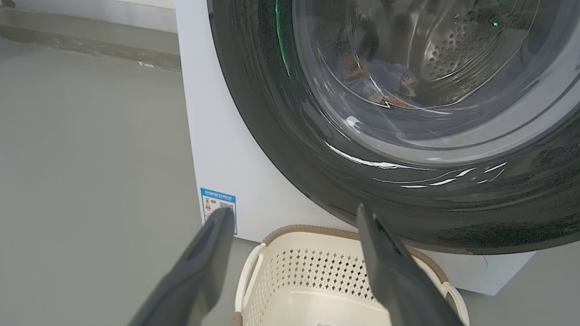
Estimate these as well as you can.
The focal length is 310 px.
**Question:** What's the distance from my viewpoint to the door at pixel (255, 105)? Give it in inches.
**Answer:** About 15.7 in.

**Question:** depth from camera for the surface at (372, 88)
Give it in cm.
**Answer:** About 41.4 cm.

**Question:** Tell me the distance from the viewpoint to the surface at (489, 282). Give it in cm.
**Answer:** About 53.1 cm.

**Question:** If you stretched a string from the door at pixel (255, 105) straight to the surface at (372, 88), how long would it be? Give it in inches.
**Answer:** About 6.3 in.

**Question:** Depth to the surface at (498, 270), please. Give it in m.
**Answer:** About 0.509 m.

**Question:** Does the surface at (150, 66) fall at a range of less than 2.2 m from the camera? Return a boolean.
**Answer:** True

